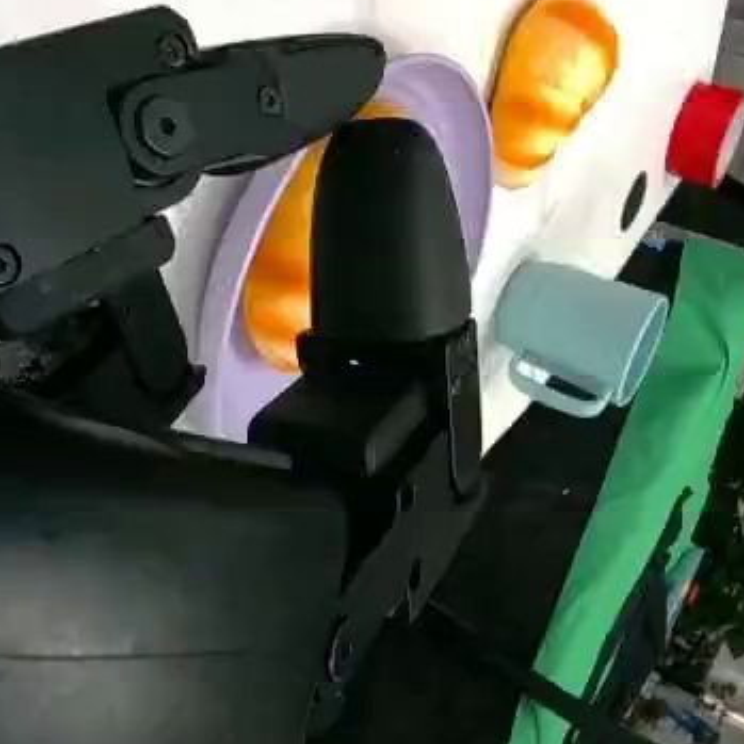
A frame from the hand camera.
The mug width (centimeters)? Return JSON. -> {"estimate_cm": 11.4}
Measure how far the plate at pixel (463, 116) and the mug at pixel (583, 331) are from each other. Use centimeters. Return JSON. -> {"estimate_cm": 20.4}
